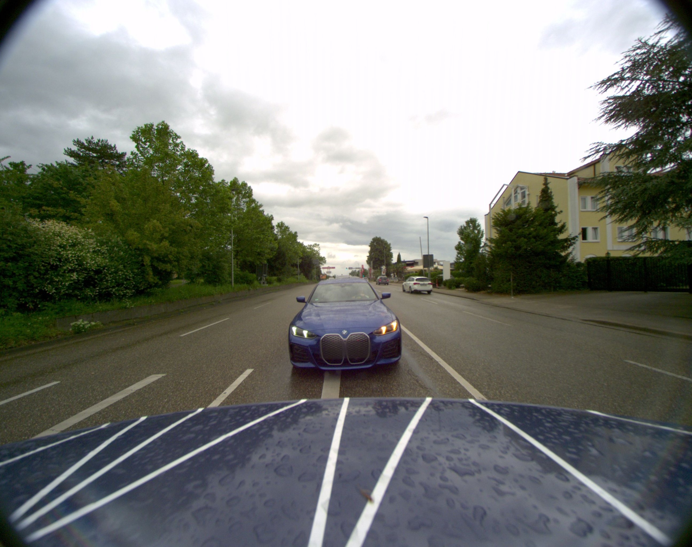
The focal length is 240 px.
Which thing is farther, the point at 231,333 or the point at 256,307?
the point at 256,307

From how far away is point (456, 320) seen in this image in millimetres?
8673

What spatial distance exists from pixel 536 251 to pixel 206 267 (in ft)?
72.2

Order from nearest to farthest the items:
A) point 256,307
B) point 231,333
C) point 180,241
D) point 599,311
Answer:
1. point 231,333
2. point 599,311
3. point 180,241
4. point 256,307

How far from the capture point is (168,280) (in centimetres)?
1336

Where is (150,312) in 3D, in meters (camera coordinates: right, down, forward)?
(-8.83, 1.61, 10.91)

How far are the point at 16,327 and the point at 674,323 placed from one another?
18932 mm

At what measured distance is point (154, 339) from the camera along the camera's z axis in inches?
287

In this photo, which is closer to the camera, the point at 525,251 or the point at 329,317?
the point at 329,317

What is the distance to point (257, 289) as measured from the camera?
2448 centimetres

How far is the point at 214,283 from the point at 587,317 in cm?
2112

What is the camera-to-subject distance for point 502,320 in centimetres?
887

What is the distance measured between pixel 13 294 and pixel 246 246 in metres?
19.9

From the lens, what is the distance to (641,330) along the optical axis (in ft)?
22.4

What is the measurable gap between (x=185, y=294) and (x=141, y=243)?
172 inches

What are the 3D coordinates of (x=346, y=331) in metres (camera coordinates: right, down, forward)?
(-0.02, 0.83, 3.66)

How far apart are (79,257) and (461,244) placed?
4703 centimetres

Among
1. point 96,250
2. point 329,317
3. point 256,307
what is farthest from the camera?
point 256,307

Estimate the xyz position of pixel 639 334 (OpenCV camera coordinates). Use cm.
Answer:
(801, 159, 666)

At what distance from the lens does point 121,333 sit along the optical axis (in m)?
8.41

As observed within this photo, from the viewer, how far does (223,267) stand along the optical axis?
715 inches

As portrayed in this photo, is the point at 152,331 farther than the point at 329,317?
Yes

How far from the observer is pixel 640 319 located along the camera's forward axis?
820 centimetres
